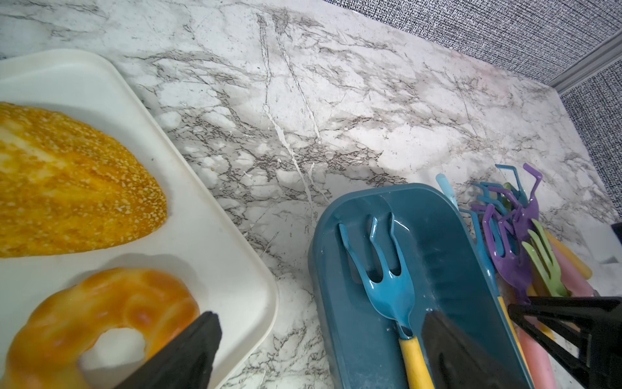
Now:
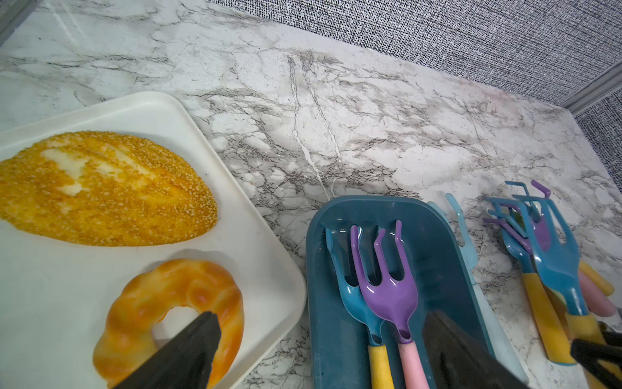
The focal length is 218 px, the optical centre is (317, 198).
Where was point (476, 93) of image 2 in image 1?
[467, 68]
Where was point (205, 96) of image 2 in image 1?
[150, 59]
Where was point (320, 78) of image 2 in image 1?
[297, 43]
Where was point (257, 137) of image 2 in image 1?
[219, 112]
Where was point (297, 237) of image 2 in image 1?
[268, 233]
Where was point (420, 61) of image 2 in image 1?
[409, 29]
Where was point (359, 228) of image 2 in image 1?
moved
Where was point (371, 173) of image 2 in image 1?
[355, 156]
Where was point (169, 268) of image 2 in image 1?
[97, 283]
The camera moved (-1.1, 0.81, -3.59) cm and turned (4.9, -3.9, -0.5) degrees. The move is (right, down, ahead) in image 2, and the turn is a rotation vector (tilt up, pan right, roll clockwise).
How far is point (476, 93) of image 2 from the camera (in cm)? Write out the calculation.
In image 1: (467, 68)
Lens distortion: small, but non-square pixels can throw off triangulation
Estimated depth ≈ 48.3 cm
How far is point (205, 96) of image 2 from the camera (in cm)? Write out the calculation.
In image 1: (150, 59)
Lens distortion: small, but non-square pixels can throw off triangulation
Estimated depth ≈ 29.6 cm
